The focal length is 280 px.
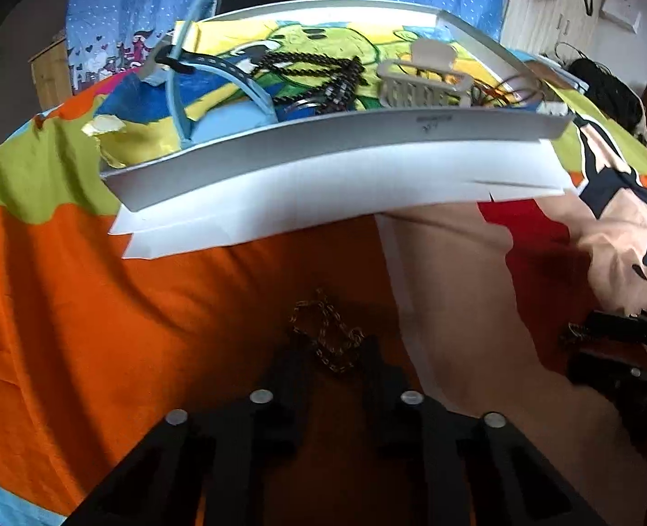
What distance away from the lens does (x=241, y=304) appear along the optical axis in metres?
0.111

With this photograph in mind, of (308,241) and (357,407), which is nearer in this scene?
(357,407)

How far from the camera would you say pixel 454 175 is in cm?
15.4

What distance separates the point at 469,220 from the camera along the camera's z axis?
14.9cm

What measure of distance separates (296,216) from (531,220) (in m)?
0.171

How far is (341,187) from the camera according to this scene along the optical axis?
0.140 metres

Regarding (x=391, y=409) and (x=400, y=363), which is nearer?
(x=391, y=409)

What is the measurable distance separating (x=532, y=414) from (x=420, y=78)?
187 millimetres

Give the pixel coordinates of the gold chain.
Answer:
[327, 334]

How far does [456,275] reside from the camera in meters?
0.136

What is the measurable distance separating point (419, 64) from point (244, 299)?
6.99 inches

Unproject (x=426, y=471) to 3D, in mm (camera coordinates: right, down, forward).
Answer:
(23, 47, 47)

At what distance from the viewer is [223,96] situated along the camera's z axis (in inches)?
6.83

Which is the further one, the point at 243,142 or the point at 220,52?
the point at 220,52

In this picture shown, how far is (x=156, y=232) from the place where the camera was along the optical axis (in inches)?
4.93

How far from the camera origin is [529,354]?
0.406 feet

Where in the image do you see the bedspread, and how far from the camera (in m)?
(105, 329), 0.087 m

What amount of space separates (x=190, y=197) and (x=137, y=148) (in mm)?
55

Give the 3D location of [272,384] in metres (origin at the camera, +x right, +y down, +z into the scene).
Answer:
(-0.017, 0.039, 0.084)
